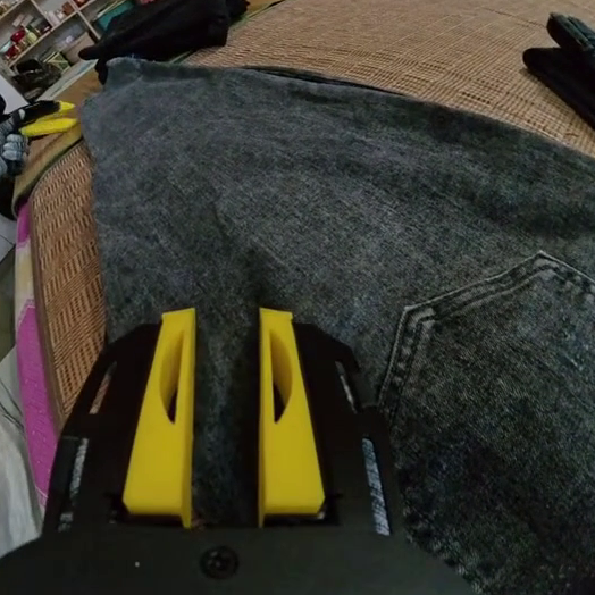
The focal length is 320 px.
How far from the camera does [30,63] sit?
3.952ft

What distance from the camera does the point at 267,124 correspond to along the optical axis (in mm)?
264

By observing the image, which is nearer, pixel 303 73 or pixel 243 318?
pixel 243 318

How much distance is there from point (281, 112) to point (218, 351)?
0.743 ft

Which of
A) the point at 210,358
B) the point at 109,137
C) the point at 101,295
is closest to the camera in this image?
the point at 210,358

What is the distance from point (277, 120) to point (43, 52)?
2.610 m

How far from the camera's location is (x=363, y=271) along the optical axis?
162 millimetres

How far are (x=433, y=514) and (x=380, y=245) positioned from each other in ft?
0.414

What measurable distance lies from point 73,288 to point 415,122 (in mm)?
314

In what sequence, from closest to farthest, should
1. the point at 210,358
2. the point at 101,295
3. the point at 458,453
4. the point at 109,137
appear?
1. the point at 458,453
2. the point at 210,358
3. the point at 101,295
4. the point at 109,137

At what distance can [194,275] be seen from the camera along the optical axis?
0.193m

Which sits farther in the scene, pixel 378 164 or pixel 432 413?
pixel 378 164

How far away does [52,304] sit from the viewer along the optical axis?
0.798 feet

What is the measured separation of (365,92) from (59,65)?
2.614m

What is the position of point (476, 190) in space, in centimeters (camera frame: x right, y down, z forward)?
(10.4, -6.0, 16.8)

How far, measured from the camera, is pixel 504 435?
10.1cm

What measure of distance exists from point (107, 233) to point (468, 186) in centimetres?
27.3

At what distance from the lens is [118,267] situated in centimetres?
21.6

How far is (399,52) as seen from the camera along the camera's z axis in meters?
0.291

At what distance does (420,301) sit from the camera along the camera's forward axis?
14.6 centimetres

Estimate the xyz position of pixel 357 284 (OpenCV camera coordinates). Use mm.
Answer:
(30, -6, 160)

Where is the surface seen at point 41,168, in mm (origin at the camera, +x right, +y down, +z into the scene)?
(-445, -244, 430)

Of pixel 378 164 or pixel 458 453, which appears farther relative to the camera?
pixel 378 164
